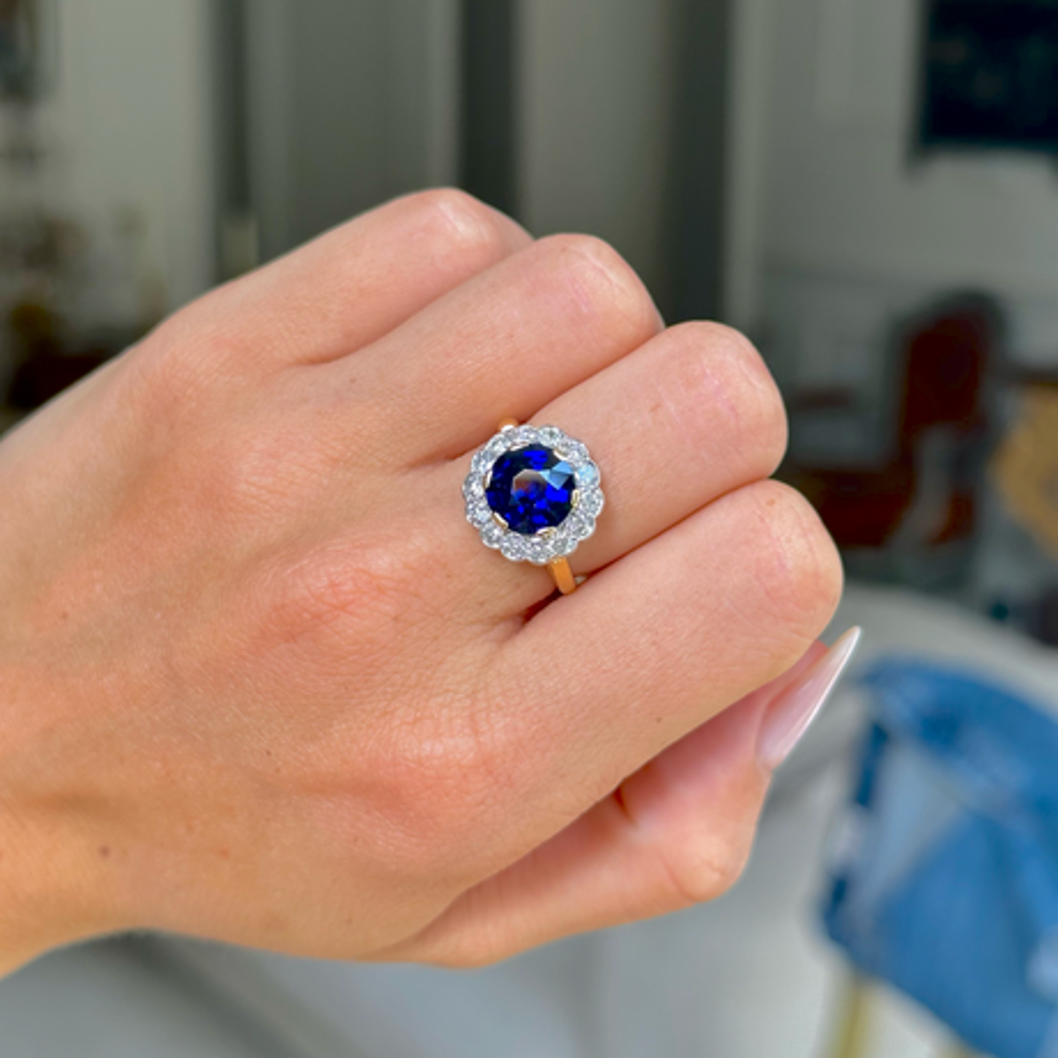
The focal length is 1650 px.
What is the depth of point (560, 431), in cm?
17.1
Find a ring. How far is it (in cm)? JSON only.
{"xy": [534, 497], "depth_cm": 16.5}
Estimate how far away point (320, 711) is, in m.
0.176
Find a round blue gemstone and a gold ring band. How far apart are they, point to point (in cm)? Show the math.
Round blue gemstone: at (532, 488), depth: about 16.5 cm
Gold ring band: at (555, 564), depth: about 17.1 cm
Offset in the image plane: about 0.8 cm
Depth offset = 17.1 - 16.5 = 0.6 cm
Straight-line distance = sqrt(offset in the image plane^2 + depth offset^2) = sqrt(0.8^2 + 0.6^2) = 1.0 cm
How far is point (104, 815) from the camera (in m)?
0.186
